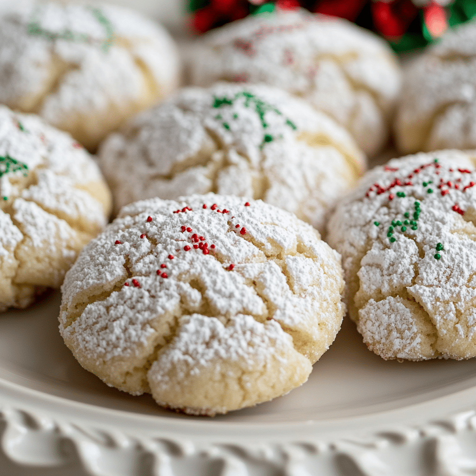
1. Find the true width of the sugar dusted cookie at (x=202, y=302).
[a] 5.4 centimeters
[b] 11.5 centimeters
[a] 5.4 centimeters
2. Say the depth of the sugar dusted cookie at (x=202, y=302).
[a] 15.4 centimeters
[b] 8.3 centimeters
[a] 15.4 centimeters
